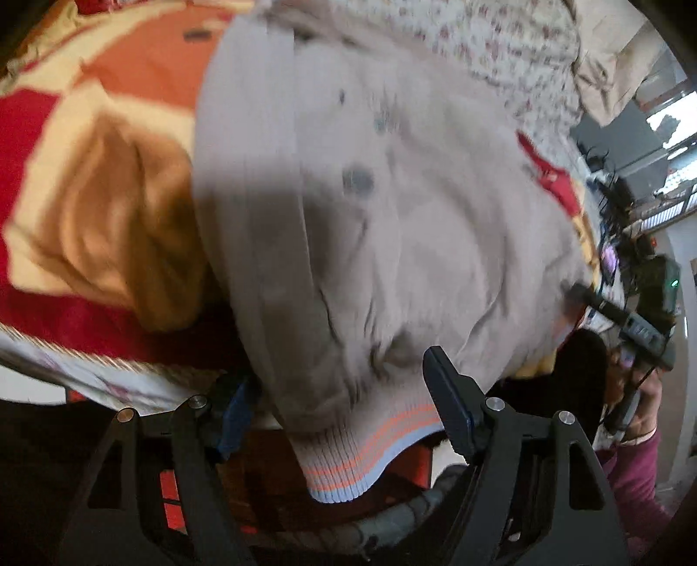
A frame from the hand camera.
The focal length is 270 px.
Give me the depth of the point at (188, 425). 61 mm
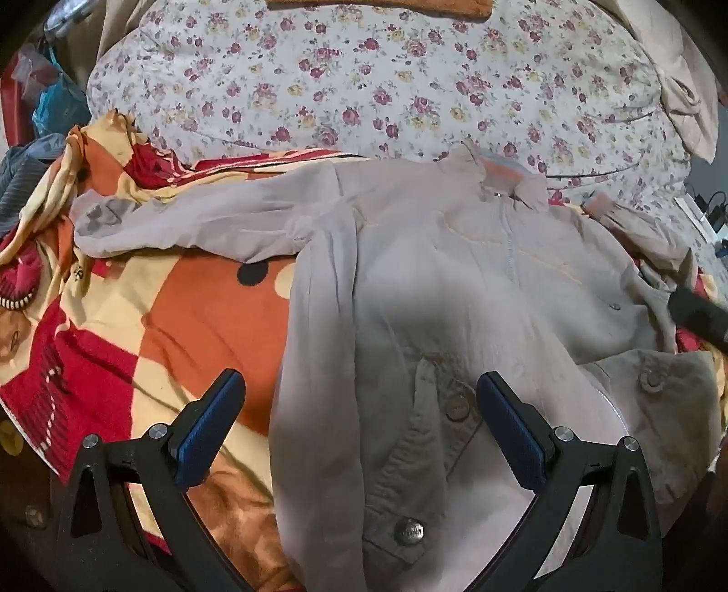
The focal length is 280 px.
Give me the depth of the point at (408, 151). 383 mm
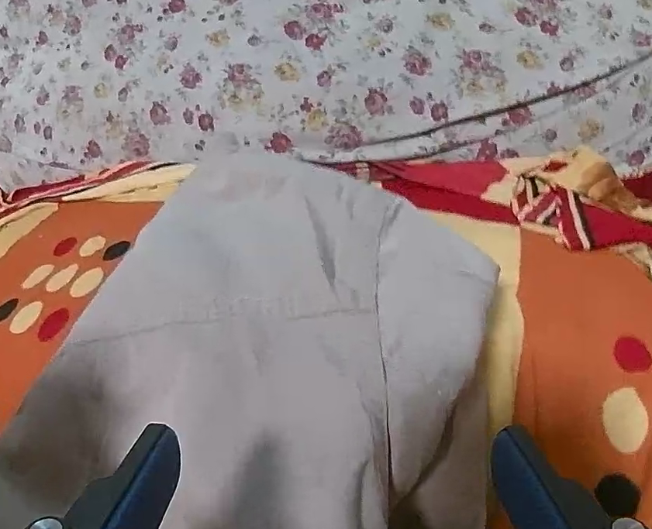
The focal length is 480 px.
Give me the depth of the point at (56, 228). 480 mm
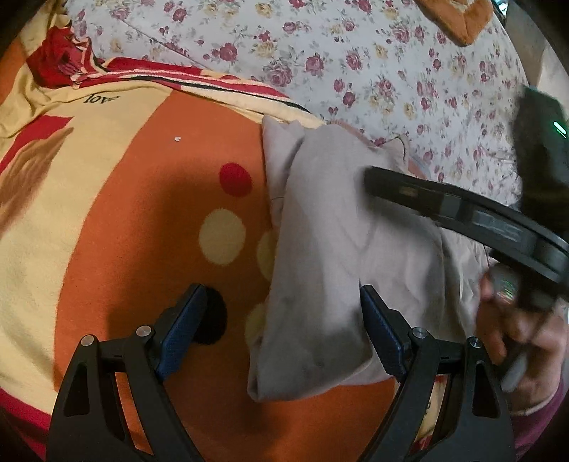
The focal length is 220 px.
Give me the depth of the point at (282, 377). 76 mm
